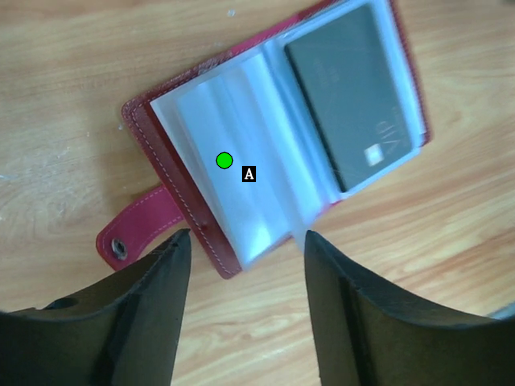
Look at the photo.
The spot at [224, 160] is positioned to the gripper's left.
